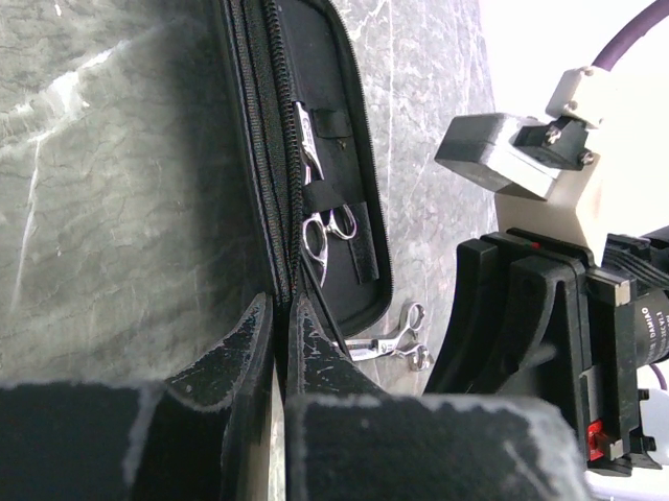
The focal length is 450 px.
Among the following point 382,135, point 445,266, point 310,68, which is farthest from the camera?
point 445,266

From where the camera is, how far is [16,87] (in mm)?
146

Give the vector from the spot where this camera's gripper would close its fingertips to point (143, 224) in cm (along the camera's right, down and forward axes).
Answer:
(-6.3, -2.9, 3.4)

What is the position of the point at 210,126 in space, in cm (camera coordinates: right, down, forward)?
(-6.2, -6.2, 22.1)

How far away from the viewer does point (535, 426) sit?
3.3cm

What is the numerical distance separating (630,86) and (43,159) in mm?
785

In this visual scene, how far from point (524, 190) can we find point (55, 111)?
18.6 centimetres

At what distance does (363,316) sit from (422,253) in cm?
14.7

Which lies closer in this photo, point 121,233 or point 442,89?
point 121,233

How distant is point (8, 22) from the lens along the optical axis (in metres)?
0.147

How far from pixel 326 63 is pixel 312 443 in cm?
29.1

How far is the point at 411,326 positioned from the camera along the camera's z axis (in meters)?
0.383

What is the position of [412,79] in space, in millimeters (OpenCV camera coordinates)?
(77, -171, 459)

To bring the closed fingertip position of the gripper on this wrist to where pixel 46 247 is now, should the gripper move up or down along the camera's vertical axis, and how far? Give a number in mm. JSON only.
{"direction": "up", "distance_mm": 19}

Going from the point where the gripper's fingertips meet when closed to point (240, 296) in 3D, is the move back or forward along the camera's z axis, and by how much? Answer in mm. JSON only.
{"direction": "forward", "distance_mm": 76}

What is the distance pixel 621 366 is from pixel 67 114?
240 millimetres

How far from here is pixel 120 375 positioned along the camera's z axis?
16.6cm

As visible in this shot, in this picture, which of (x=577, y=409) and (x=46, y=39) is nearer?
(x=46, y=39)

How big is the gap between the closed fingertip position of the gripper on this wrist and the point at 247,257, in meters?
0.089

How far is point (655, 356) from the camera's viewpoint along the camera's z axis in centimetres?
21.4

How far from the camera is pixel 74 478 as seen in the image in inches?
1.12

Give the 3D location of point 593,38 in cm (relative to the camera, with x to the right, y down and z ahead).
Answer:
(39.1, -32.3, 70.7)

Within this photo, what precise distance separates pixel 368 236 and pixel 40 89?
8.21 inches

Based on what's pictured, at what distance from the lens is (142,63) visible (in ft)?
0.627

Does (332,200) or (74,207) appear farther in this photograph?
(332,200)

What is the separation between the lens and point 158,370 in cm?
18.0

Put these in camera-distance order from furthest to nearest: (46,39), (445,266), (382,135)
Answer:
(445,266) > (382,135) > (46,39)
